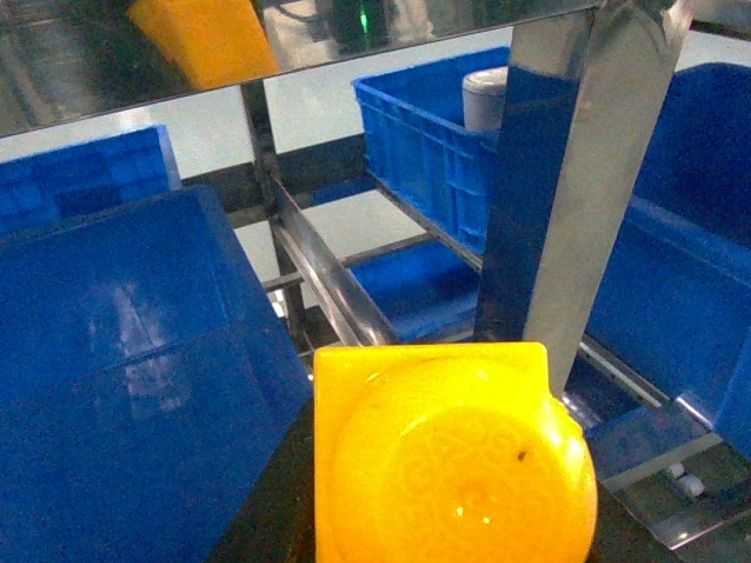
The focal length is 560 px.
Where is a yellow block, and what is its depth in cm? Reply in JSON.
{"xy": [450, 485], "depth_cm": 6.1}
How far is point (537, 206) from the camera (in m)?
0.199
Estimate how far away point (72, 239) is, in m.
0.512
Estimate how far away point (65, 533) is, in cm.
45.3
